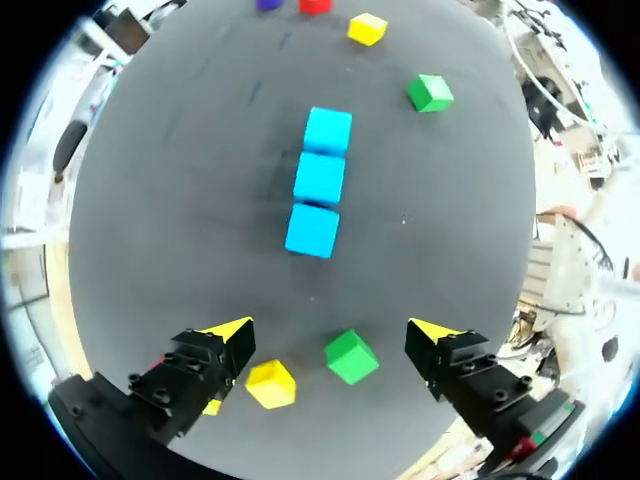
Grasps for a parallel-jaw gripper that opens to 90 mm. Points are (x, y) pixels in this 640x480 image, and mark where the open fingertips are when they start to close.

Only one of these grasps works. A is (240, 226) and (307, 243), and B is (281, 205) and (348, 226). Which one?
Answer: B

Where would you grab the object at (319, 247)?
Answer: [[277, 223], [346, 238]]

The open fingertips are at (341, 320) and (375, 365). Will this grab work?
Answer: Yes

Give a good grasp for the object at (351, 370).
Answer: [[326, 368], [373, 333]]

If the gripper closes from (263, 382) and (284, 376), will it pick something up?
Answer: No

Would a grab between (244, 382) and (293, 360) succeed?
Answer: Yes

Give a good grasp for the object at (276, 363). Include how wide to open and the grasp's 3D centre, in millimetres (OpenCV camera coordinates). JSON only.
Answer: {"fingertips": [[236, 364], [309, 390]], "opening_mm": 72, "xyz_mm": [-52, 124, 160]}

